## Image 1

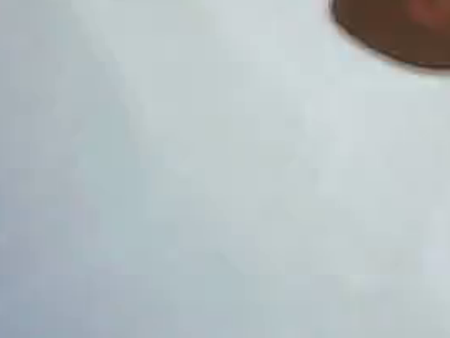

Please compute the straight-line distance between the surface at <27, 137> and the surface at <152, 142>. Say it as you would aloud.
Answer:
Forty-one millimetres
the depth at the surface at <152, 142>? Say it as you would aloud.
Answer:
Two hundred forty-three millimetres
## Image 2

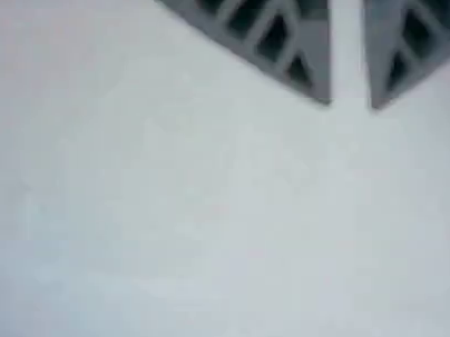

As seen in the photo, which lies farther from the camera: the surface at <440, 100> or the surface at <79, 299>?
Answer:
The surface at <440, 100>
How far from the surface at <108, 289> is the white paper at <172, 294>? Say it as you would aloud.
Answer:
Twenty-four millimetres
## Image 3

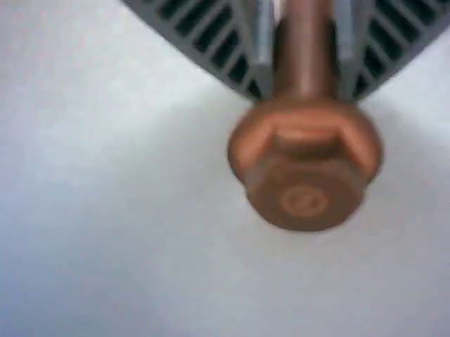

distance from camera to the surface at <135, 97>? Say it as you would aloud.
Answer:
One hundred twenty-four millimetres
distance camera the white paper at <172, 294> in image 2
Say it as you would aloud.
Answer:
One hundred eighty millimetres
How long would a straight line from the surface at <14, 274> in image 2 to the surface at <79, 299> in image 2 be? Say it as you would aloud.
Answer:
Twenty-seven millimetres
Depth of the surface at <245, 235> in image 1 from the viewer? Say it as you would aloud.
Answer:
Two hundred fifty-one millimetres
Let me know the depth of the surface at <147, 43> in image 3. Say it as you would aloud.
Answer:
One hundred twelve millimetres
